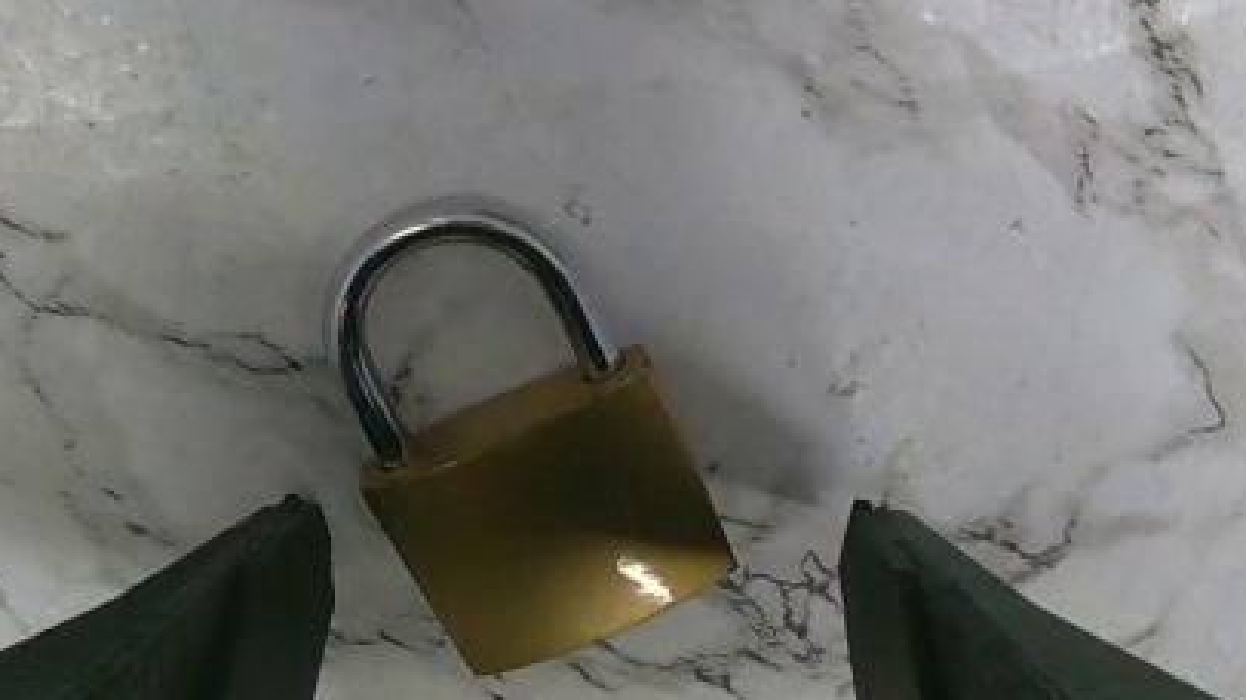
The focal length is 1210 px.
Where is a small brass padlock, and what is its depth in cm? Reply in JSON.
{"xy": [550, 520], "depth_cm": 14.6}
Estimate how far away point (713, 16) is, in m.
0.13
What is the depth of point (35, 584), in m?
0.15
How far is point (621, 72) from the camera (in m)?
0.13
